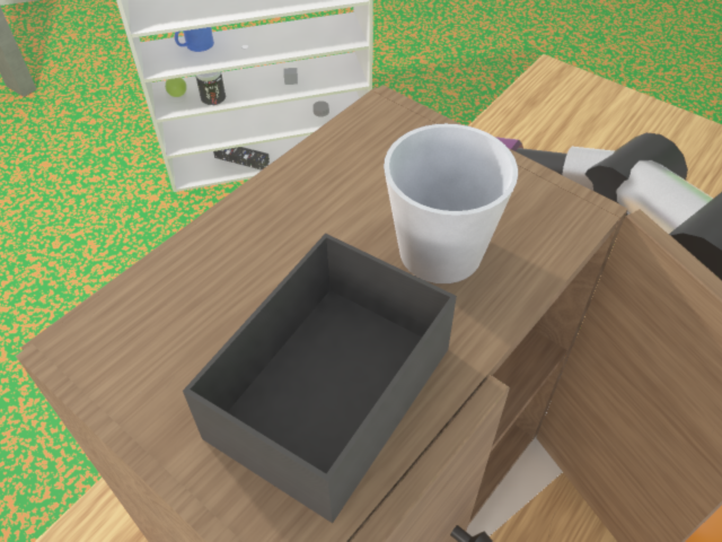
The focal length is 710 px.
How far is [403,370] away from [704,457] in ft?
1.016

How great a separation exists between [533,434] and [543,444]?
0.017 metres

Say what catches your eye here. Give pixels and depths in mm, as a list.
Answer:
- bin (323, 373): 425 mm
- cup (447, 184): 481 mm

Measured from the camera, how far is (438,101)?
2.565m

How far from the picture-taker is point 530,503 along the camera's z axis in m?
0.746

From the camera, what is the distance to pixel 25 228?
7.171 feet

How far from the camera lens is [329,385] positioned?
1.378ft

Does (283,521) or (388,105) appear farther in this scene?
(388,105)

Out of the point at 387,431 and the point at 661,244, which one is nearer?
the point at 387,431

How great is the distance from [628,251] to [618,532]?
0.334 meters

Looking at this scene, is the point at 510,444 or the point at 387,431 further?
the point at 510,444

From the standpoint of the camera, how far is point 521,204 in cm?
51.7

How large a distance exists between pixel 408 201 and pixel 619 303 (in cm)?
23.8

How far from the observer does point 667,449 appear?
0.577m

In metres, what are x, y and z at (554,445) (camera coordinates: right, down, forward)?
(0.206, 0.185, 0.753)

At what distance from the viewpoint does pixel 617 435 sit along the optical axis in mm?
635

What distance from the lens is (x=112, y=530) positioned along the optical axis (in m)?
0.733

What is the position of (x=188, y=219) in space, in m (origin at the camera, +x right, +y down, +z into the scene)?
(-0.532, -0.159, 2.204)
